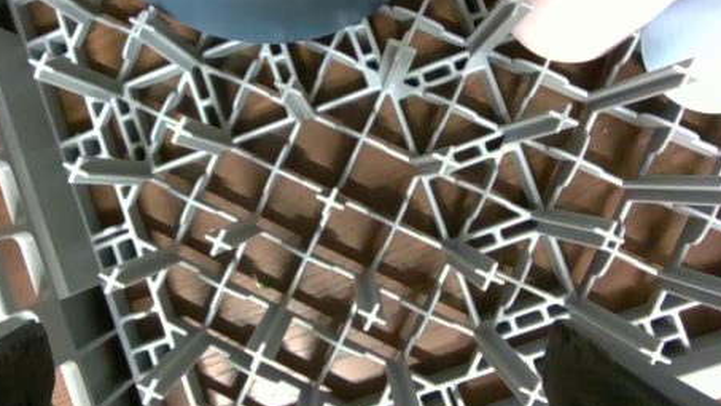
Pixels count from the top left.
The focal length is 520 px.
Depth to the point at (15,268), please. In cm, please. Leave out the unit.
25.8
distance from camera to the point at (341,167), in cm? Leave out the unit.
31.6
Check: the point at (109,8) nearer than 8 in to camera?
No
